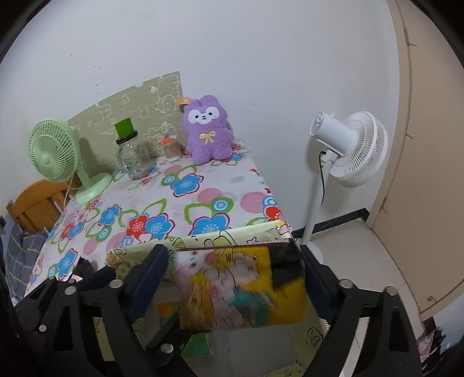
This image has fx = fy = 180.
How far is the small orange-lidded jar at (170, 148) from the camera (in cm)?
54.9
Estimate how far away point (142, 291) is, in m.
0.072
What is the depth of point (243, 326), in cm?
8.1
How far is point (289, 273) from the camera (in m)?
0.086
